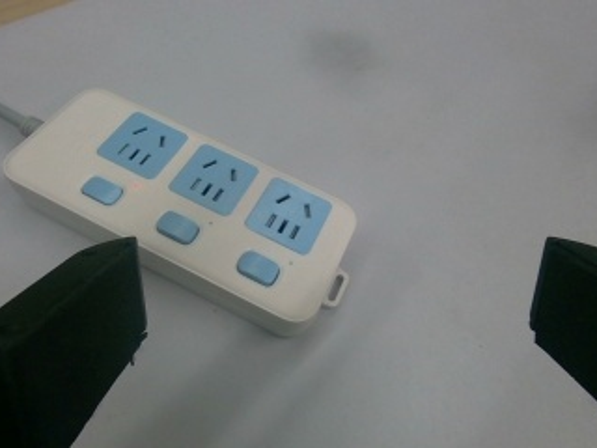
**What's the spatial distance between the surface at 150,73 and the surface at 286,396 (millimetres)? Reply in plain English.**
Around 221 millimetres, point to point.

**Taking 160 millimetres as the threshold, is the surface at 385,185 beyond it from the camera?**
Yes.

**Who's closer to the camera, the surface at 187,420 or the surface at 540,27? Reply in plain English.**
The surface at 187,420 is closest.

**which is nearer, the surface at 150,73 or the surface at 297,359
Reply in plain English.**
The surface at 297,359 sits closer.

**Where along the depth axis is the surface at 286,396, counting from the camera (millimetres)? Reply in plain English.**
It's roughly 187 millimetres from the lens.

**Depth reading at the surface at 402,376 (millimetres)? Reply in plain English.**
I'd say 200 millimetres.

